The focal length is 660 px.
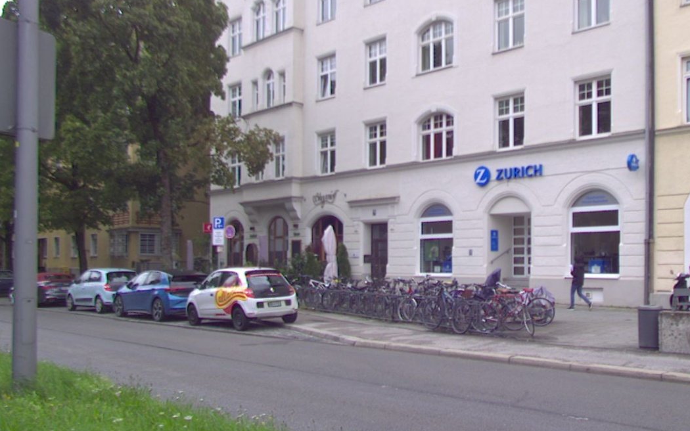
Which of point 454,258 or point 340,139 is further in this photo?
point 340,139

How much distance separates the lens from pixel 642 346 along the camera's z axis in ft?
37.1

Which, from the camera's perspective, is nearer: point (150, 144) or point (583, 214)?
point (583, 214)

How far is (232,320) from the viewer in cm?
1739

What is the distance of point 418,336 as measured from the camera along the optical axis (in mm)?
13941

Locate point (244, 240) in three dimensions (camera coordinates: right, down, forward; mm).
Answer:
(-5160, 1317, 35536)

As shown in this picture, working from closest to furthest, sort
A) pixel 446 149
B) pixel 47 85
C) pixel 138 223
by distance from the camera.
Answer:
pixel 47 85
pixel 446 149
pixel 138 223

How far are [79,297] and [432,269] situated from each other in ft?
44.2

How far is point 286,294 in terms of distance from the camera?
1746cm

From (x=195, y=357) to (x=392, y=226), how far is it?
15.9 metres

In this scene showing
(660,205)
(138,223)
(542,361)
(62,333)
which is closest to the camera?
(542,361)

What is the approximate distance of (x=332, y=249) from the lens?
27.7m

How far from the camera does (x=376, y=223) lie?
27910 mm

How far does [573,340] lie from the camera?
1261cm

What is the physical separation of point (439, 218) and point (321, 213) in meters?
7.10

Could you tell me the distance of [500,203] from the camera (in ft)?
76.0

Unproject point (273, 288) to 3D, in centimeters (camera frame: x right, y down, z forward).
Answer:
(-179, 185, 1741)

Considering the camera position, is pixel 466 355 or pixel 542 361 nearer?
pixel 542 361

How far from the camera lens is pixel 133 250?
4604 cm

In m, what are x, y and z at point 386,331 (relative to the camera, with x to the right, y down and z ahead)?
(0.98, 2.63, 15.15)

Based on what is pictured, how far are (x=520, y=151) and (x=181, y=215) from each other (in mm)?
31364

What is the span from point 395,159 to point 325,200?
15.4 ft

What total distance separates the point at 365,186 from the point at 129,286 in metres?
10.7
